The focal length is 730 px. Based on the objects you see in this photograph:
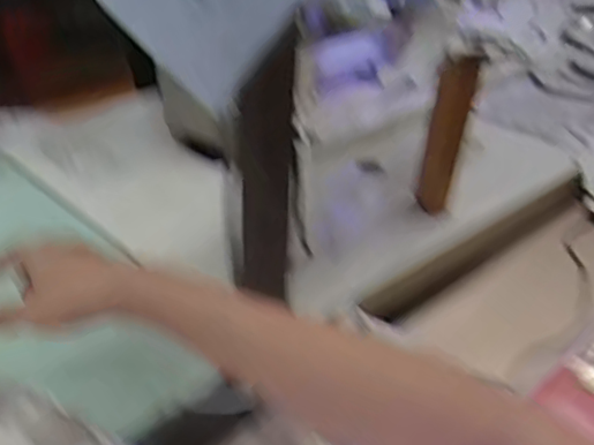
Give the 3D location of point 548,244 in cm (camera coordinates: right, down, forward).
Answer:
(27.7, 2.5, 82.2)

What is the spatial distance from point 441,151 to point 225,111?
0.382 m

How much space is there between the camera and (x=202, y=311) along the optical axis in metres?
0.380

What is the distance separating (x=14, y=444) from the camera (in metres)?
0.464

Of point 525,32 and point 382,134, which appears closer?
point 382,134

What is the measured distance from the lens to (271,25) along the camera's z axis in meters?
0.437

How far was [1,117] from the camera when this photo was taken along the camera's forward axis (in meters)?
1.246

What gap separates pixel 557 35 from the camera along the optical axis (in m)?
1.396

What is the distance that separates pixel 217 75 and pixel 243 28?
0.122 ft

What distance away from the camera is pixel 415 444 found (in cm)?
31.8

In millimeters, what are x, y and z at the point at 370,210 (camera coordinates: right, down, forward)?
(89, -15, 892)

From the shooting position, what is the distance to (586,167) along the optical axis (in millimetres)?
952

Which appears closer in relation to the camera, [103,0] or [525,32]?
[103,0]

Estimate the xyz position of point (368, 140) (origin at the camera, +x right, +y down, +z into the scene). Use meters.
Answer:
(0.092, -0.106, 0.953)

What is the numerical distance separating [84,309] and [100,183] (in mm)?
453

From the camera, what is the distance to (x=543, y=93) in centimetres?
115.4

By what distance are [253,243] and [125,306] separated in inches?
5.27

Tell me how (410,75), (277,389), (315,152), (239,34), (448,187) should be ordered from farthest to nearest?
(410,75) > (315,152) > (448,187) > (239,34) > (277,389)

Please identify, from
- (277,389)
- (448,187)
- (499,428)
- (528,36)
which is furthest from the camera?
(528,36)

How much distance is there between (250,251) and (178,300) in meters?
0.141

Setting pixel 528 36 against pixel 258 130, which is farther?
pixel 528 36

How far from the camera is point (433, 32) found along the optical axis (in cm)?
107.5

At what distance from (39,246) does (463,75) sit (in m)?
0.472
